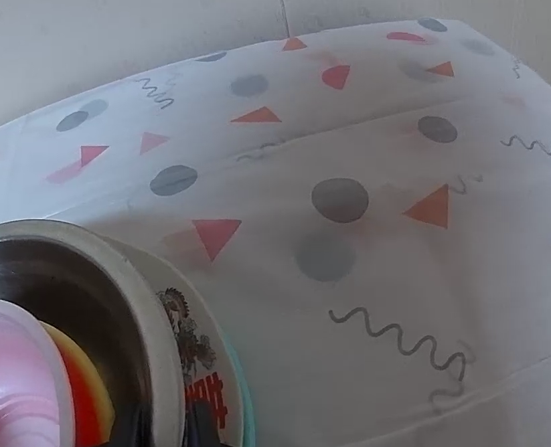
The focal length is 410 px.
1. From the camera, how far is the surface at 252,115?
The range from the camera to the surface at 252,115 is 286 mm.
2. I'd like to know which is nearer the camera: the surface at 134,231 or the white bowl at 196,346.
Between the surface at 134,231 and the white bowl at 196,346, the one that comes first in depth is the white bowl at 196,346.
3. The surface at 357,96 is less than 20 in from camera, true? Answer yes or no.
yes
